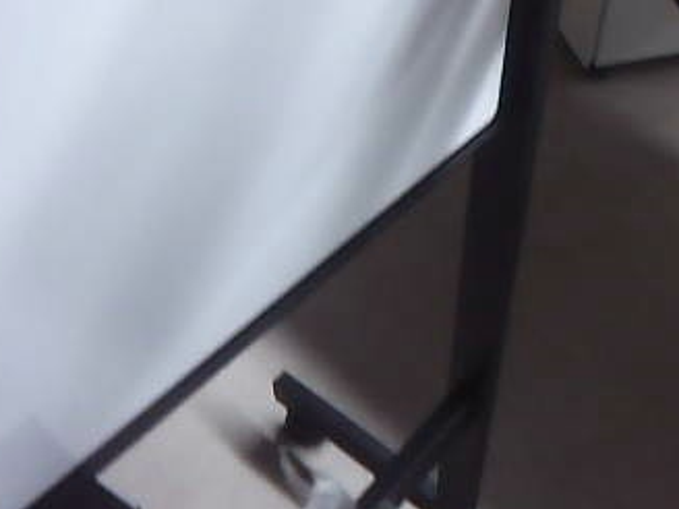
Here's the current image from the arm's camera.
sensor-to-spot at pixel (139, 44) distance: 33.1 centimeters.
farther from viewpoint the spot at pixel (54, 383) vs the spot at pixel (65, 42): The spot at pixel (54, 383).
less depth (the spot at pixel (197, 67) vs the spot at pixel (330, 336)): The spot at pixel (197, 67).
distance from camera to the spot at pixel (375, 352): 128.2 centimeters.
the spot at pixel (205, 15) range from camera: 34.7 centimeters.
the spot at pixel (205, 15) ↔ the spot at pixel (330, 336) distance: 97.8 centimeters.
